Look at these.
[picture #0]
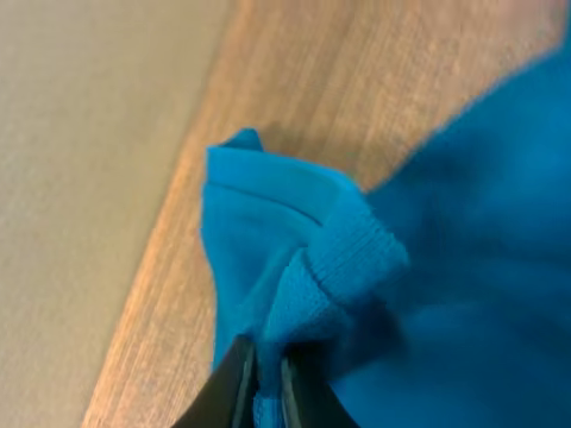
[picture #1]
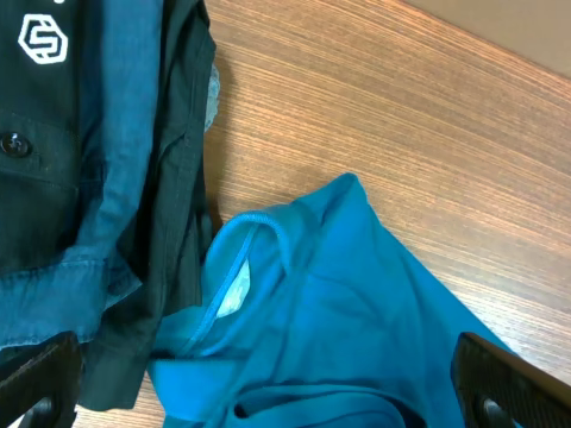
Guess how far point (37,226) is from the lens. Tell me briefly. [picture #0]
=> About 202 mm from the camera.
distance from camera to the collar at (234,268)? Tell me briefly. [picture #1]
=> 283 mm from the camera.
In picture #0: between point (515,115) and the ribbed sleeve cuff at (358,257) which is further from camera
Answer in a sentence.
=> It's point (515,115).
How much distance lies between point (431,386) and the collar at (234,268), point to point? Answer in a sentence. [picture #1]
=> My estimate is 189 mm.
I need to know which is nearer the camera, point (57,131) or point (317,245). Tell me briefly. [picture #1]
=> Point (57,131), it seems.
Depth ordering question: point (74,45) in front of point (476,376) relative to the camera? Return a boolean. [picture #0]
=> False
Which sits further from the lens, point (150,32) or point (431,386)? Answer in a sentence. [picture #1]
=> My answer is point (431,386).
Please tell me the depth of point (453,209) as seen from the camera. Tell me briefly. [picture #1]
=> 358 mm, roughly.
